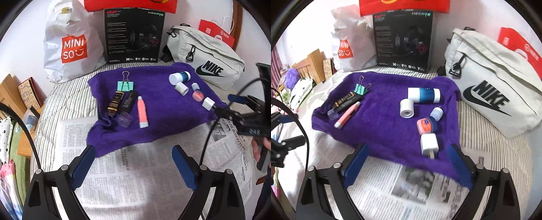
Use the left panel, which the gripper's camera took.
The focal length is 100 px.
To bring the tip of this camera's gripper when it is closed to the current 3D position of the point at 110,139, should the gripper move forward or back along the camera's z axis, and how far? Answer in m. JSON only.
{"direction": "forward", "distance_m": 0.031}

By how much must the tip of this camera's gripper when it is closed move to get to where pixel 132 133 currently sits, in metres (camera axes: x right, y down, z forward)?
(-0.002, -0.009, 0.039)

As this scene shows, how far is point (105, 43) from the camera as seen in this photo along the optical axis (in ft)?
1.019

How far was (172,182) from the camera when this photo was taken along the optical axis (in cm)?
14.9

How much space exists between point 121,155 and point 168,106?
6.32 inches

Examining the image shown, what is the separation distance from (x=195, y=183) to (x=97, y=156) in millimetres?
163

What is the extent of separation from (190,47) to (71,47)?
0.398 meters

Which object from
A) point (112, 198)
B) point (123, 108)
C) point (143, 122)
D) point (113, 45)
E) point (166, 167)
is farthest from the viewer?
point (113, 45)

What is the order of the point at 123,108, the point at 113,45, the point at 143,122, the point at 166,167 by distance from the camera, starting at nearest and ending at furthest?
the point at 166,167 < the point at 143,122 < the point at 123,108 < the point at 113,45

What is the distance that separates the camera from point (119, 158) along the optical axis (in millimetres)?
179

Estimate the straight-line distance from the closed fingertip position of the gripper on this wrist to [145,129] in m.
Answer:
0.050

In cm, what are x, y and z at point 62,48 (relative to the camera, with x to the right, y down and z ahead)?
(-21.6, -20.8, 20.7)

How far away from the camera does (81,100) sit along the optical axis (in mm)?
258

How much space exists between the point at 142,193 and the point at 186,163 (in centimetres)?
11.2

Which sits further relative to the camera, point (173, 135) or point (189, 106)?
point (189, 106)

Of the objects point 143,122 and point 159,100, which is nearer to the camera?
point 143,122

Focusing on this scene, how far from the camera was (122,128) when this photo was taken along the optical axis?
0.208m

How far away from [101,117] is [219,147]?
281 mm

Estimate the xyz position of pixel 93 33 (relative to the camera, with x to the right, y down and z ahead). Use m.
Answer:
(-0.120, -0.251, 0.218)

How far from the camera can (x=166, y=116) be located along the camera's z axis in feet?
0.748

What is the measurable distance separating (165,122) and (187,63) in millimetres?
275

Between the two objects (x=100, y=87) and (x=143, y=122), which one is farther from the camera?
(x=100, y=87)

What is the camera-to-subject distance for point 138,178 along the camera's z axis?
0.156m

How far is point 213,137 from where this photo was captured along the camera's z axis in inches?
7.97

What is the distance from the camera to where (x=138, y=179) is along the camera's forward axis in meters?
0.155

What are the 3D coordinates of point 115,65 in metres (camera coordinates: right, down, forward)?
(-0.072, -0.205, 0.371)

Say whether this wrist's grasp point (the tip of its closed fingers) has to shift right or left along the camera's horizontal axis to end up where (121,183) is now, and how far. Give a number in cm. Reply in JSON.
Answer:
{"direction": "left", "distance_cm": 2.0}
